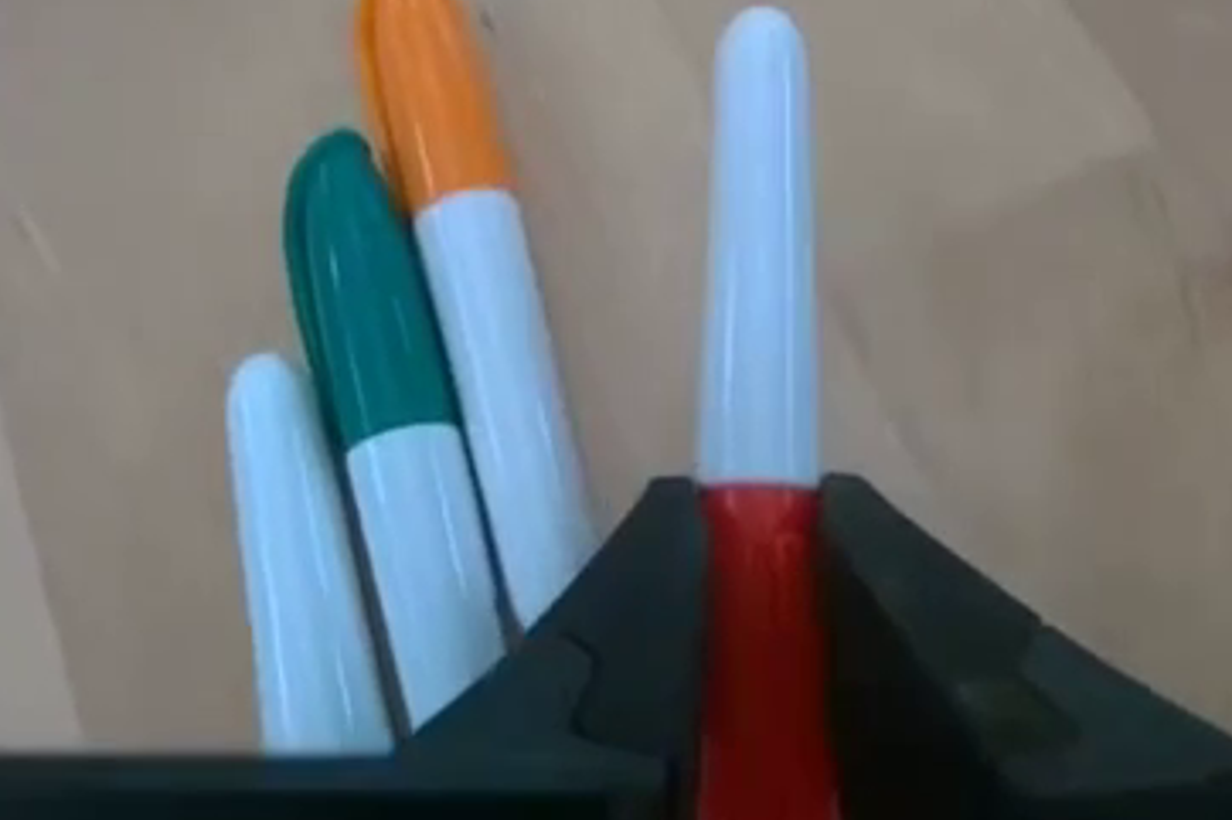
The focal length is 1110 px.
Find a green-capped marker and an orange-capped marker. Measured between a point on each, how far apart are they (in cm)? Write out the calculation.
Green-capped marker: at (362, 301), depth ≈ 12.1 cm
Orange-capped marker: at (423, 66), depth ≈ 13.2 cm
Gap in the image plane ≈ 2.9 cm
Depth gap = 13.2 − 12.1 = 1.1 cm
Distance = √(gap in the image plane² + depth gap²) = √(2.9² + 1.1²) = 3.1 cm
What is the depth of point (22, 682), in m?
0.119
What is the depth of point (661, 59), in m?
0.143
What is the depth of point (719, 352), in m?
0.108
